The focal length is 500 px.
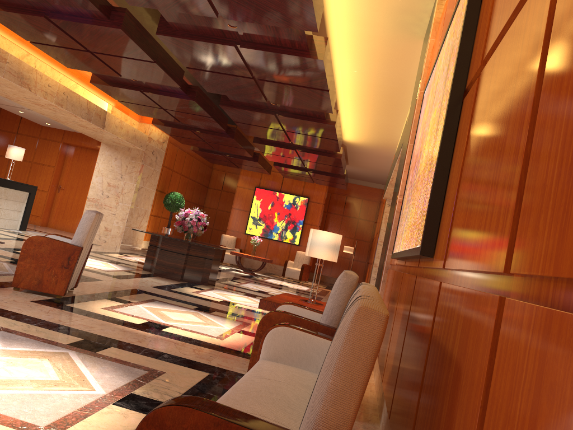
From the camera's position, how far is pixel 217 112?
10536 millimetres

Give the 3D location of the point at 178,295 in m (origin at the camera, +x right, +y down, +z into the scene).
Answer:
(-1.59, 1.47, 7.26)

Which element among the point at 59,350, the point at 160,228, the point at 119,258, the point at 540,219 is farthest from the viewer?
the point at 160,228

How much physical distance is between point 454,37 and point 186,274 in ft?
24.3

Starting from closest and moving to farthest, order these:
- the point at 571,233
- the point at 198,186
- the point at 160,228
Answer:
1. the point at 571,233
2. the point at 160,228
3. the point at 198,186

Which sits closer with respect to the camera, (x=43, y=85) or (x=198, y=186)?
(x=43, y=85)

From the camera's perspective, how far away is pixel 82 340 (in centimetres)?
381

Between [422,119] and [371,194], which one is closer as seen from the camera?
[422,119]

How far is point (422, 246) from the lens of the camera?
2131mm

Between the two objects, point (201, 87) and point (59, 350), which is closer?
point (59, 350)

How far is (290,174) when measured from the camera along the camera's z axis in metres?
15.8

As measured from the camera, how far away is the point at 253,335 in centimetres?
553

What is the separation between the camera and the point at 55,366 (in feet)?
10.2

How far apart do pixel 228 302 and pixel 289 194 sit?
10.0 m

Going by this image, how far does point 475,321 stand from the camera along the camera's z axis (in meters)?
1.21

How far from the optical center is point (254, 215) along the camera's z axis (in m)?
17.7

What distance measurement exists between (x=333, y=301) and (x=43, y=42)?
6608 mm

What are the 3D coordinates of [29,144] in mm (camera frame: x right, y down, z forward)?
(-8067, -1584, 15590)

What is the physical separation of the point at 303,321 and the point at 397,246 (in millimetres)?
918

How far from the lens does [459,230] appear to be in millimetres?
1661

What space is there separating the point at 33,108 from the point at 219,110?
3.94m

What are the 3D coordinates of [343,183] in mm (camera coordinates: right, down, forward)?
(1757, -361, 15191)

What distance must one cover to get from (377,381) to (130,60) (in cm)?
587
